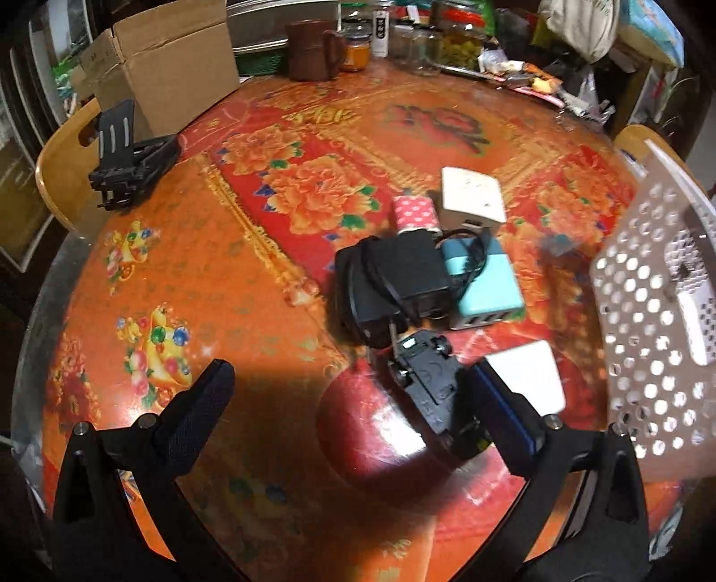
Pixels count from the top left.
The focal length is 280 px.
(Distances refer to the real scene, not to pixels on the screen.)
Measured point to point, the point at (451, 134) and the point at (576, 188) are 173 millimetres apart.
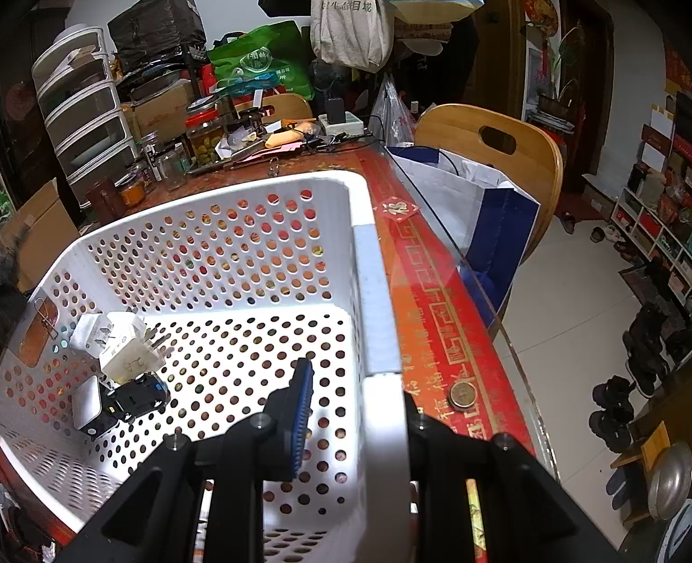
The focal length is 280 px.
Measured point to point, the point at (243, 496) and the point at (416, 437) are 52 millimetres apart.
